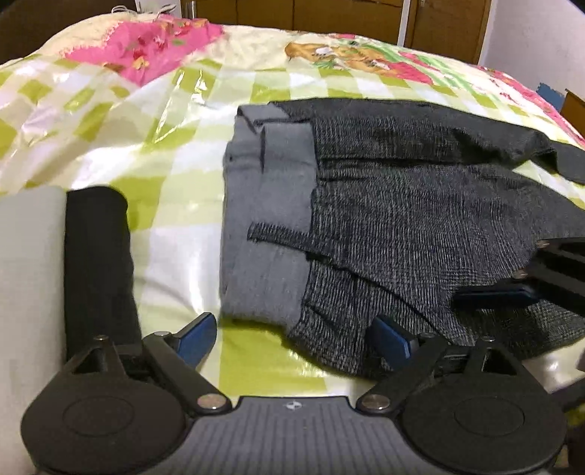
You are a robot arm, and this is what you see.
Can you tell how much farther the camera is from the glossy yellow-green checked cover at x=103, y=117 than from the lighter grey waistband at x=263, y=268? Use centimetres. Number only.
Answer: 7.1
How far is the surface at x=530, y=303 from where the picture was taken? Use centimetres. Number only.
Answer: 10.9
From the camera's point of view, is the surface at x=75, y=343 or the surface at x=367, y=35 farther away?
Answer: surface at x=367, y=35
